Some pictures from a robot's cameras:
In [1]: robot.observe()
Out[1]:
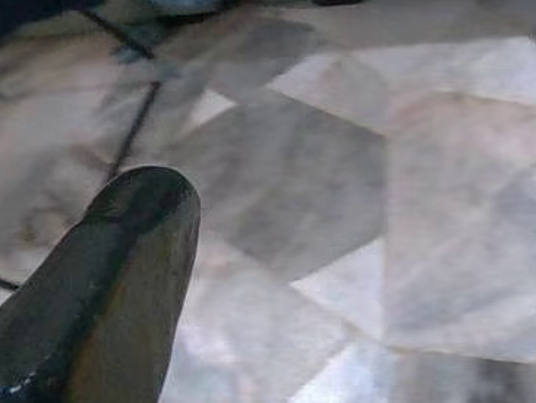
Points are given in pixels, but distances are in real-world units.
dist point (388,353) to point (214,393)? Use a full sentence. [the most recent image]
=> The 3D distance between point (388,353) and point (214,393) comes to 27.9 centimetres.
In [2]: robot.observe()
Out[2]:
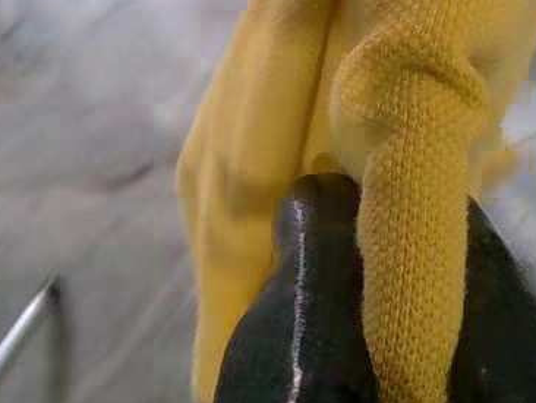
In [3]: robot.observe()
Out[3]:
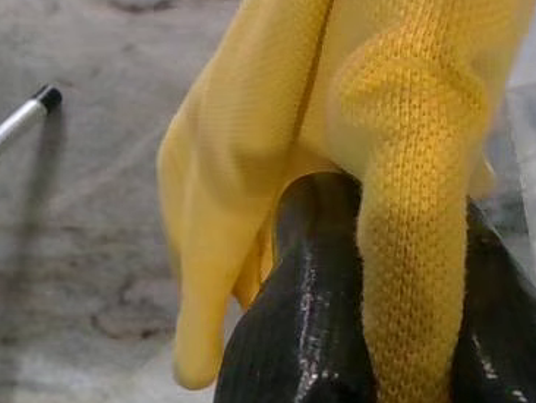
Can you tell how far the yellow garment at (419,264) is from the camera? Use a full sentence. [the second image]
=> The image puts the yellow garment at (419,264) at a depth of 5.8 centimetres.
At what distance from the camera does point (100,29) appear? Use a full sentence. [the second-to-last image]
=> From where the picture was taken, point (100,29) is about 91.0 centimetres away.
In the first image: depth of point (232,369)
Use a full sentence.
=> The z-distance from the camera to point (232,369) is 93.7 centimetres.
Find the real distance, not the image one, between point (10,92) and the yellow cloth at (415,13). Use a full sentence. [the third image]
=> The direct distance between point (10,92) and the yellow cloth at (415,13) works out to 76.2 centimetres.
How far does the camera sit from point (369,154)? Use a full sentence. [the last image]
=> The distance between the lens and point (369,154) is 6.4 centimetres.
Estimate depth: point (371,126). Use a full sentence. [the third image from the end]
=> The image puts point (371,126) at a depth of 103.5 centimetres.
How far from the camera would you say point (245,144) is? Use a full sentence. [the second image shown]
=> The depth at point (245,144) is 10.5 centimetres.
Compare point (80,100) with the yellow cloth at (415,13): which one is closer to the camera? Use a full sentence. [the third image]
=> Measured from the camera, the closer of point (80,100) and the yellow cloth at (415,13) is the yellow cloth at (415,13).
